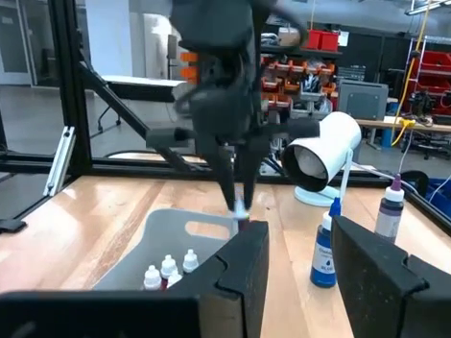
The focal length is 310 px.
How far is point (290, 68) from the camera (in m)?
2.002
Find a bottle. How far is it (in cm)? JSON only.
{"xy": [322, 277], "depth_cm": 37.5}
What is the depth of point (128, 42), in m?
4.153
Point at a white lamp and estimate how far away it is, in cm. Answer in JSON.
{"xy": [314, 156], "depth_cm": 56.0}
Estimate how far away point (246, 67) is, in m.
0.259
